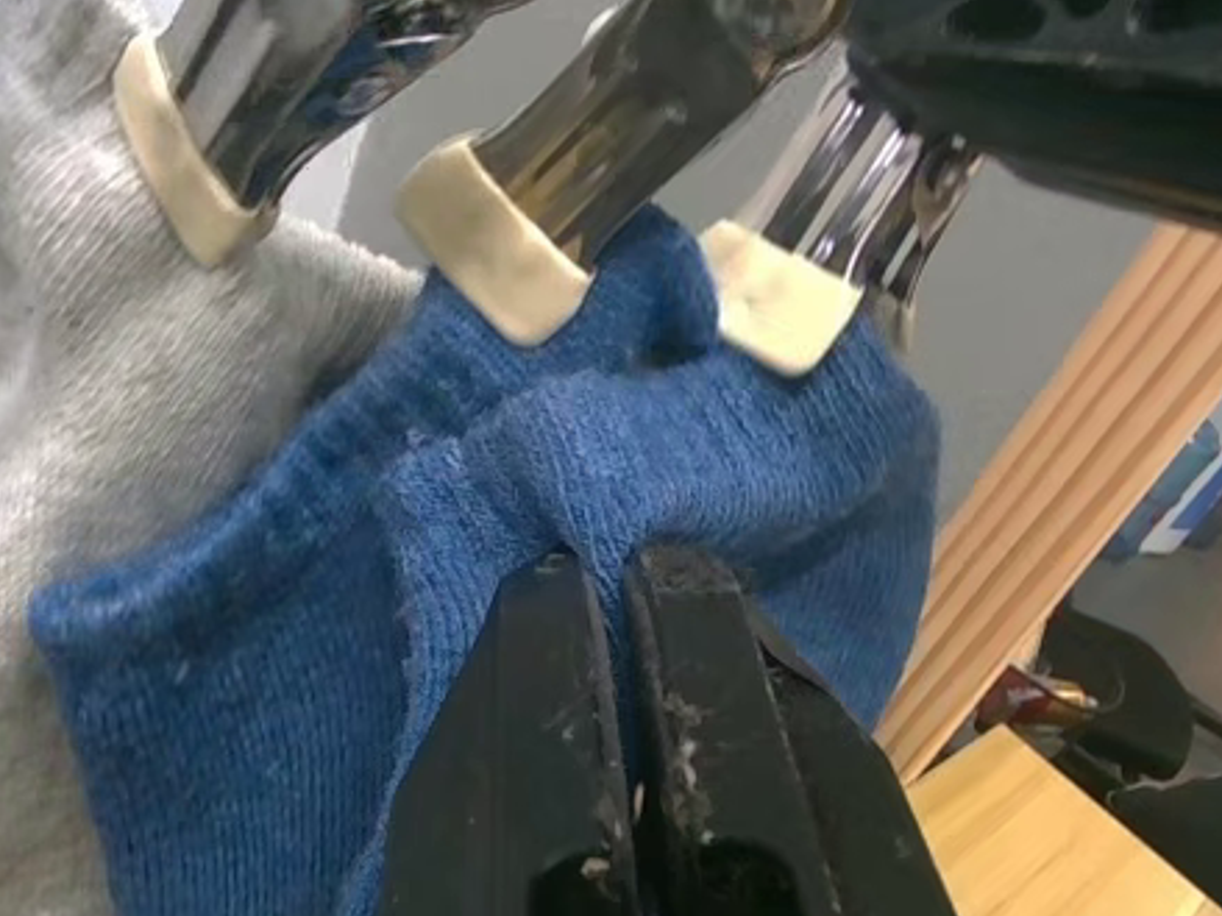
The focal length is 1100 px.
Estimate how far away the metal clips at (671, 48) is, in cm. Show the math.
Actual span ≈ 1.5 cm
Endpoints: (628, 4), (739, 117)
Apparent span = sqrt((739 - 628)^2 + (117 - 4)^2) = 158 px
Depth = focal length * actual span / apparent span = 1100 * 1.5 / 158 = 10.4 cm
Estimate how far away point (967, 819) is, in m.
0.395
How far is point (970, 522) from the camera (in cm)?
35.9
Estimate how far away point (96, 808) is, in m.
0.117
